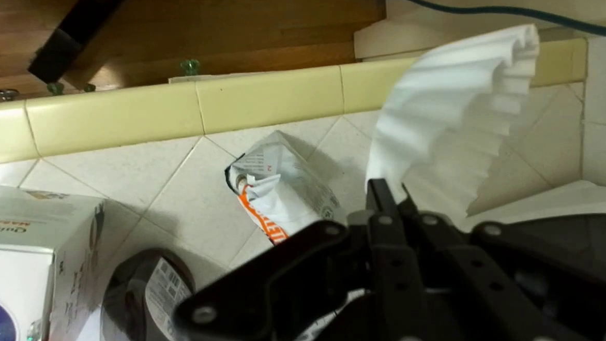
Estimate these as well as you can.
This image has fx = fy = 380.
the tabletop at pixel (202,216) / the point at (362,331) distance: 364 mm.
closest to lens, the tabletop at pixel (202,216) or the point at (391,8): The tabletop at pixel (202,216).
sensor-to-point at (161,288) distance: 362 mm.
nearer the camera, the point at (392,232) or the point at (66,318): The point at (392,232).
